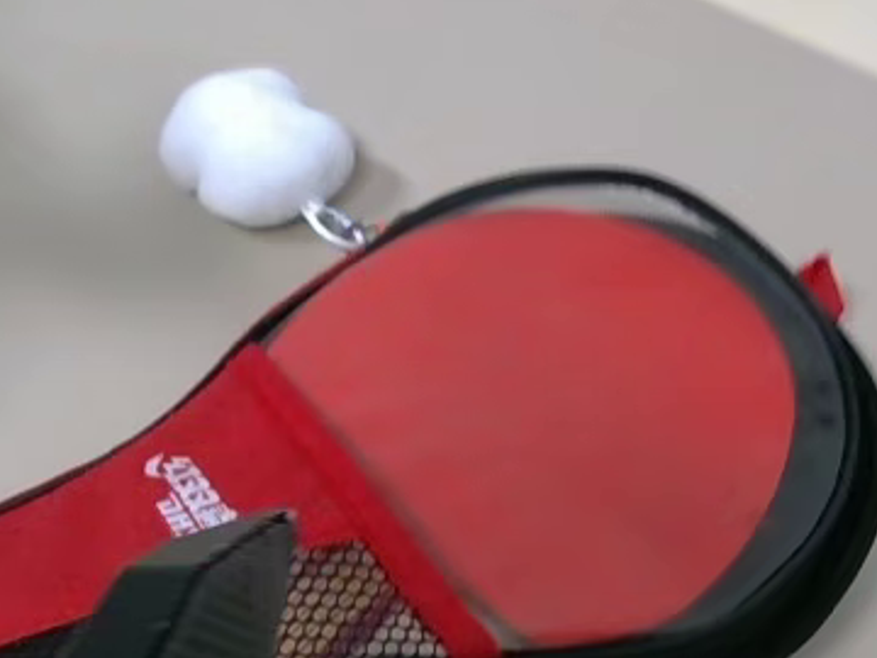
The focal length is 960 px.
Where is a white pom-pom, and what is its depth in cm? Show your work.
Position in the image: (242, 142)
Endpoints: (185, 89), (314, 201)
Span in pixels = √((314 - 185)² + (201 - 89)²) = 171 px
True span ≈ 5.5 cm
Distance from the camera = focal length · true span / span in pixels = 960 · 5.5 / 171 = 30.9 cm
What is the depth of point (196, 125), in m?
0.304
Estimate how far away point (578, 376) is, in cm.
25.2
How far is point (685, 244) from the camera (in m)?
0.278
